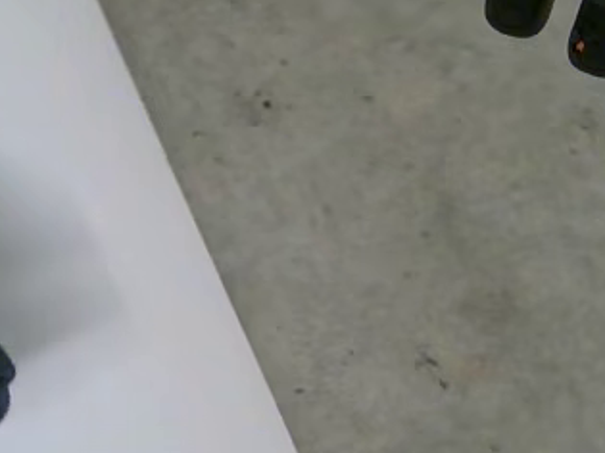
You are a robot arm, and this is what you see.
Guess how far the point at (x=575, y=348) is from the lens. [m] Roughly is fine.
about 0.49 meters
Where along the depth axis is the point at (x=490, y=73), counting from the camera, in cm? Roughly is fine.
about 49 centimeters
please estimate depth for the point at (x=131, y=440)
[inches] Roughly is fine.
about 12 inches
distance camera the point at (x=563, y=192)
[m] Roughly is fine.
about 0.48 meters
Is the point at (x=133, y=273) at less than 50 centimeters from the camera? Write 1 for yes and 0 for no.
1
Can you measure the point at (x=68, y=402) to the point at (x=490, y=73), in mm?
about 342 millimeters
